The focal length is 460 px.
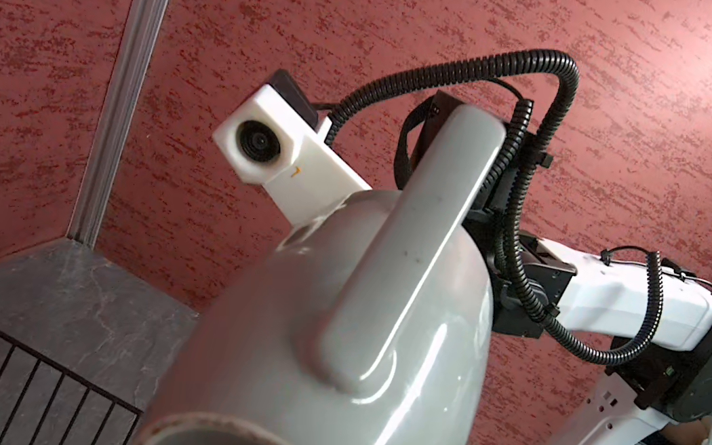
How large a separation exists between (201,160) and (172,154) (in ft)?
0.17

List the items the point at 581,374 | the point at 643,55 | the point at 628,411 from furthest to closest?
the point at 581,374
the point at 643,55
the point at 628,411

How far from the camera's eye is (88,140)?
2.575 feet

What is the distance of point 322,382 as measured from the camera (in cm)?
8.1

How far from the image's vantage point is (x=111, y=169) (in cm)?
82.2

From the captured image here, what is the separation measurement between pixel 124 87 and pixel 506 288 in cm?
71.3

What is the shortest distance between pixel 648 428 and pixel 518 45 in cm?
51.9

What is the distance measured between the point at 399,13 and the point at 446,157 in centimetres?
67.5

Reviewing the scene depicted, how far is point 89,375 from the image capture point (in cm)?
57.4

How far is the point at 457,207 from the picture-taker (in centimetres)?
9.8

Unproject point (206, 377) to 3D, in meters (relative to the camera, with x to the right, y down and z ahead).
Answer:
(-0.028, 0.027, 0.083)

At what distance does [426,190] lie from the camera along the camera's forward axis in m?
0.10

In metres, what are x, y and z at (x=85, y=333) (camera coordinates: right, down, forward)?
(-0.369, 0.145, 0.630)

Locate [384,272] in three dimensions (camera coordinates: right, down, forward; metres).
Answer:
(0.006, 0.010, 0.090)

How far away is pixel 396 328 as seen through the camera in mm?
86

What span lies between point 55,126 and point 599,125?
0.81m

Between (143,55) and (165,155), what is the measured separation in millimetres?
145

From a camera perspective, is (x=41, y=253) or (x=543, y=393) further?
(x=543, y=393)

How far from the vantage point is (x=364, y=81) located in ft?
2.45

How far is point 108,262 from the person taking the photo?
2.590ft

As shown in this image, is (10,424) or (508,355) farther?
(508,355)

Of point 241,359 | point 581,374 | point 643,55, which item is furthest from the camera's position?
point 581,374
